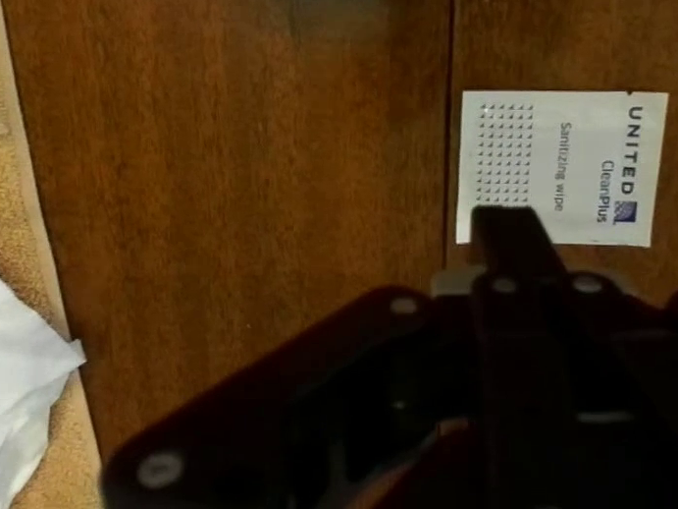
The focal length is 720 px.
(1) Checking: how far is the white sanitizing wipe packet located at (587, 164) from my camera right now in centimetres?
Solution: Depth: 28.6 cm.
